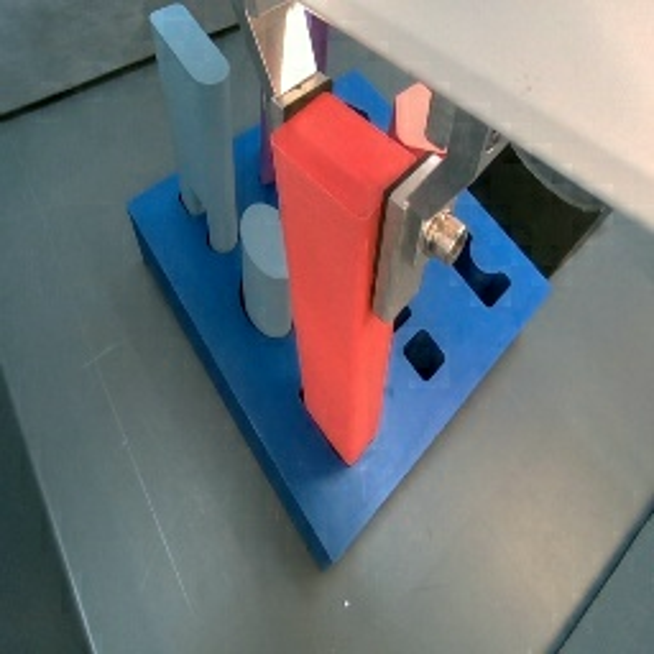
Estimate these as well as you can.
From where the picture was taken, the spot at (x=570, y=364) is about 34 cm away.
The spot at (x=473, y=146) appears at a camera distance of 9 cm.
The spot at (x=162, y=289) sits 32 cm from the camera.
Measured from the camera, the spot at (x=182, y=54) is 20 cm away.
